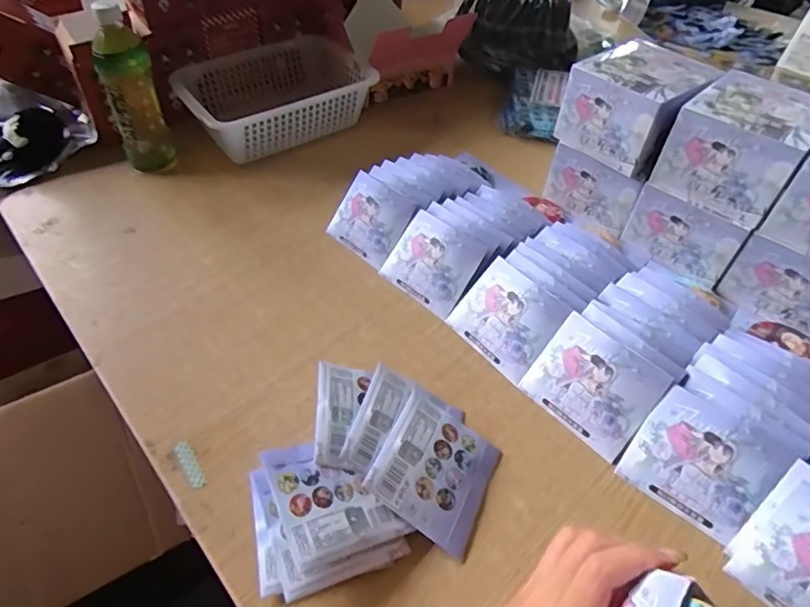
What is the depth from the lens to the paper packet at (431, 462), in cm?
41.8
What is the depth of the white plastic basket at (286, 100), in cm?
80.5
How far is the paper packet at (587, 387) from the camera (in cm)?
45.4
